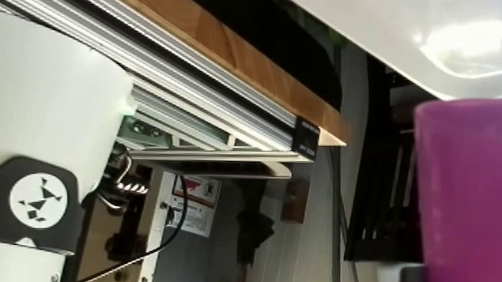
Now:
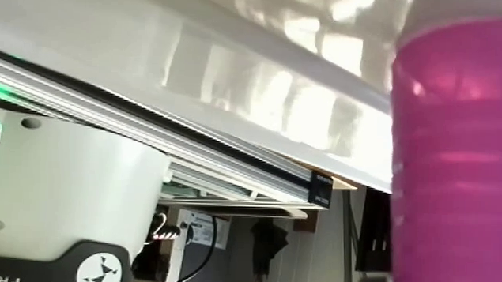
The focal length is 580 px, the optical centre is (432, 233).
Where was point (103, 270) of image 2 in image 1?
[44, 194]
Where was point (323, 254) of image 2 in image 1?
[311, 244]
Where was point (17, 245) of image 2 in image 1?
out of view
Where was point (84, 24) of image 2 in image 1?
out of view
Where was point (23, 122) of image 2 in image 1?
out of view
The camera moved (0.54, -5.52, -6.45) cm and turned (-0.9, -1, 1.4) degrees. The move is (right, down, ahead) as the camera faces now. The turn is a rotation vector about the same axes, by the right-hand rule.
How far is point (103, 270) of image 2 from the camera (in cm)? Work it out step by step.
Same point in image 1: (44, 194)
Lens distortion: small
Without the rotation = (44, 194) rotated by (0.9, 1, -1.4) degrees = (57, 195)
Parallax in y = 195 − 270 = -75 px
Pixels from centre = 195 − 233 = -38 px
Depth = (focal length × move down − pixels from centre × move ahead) ÷ parallax = (580 × (-5.52) − (-38) × (-6.45)) ÷ (-75) = (-3201.6 − 245.1) ÷ (-75) = -3446.7 ÷ (-75) = 46.0 cm
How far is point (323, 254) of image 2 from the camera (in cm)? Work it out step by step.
Same point in image 1: (311, 244)
Lens distortion: small
Without the rotation = (311, 244) rotated by (0.9, 1, -1.4) degrees = (322, 238)
Parallax in y = 238 − 254 = -16 px
Pixels from centre = 238 − 233 = 5 px
Depth = (focal length × move down − pixels from centre × move ahead) ÷ parallax = (580 × (-5.52) − 5 × (-6.45)) ÷ (-16) = (-3201.6 − (-32.25)) ÷ (-16) = -3169.35 ÷ (-16) = 198.1 cm
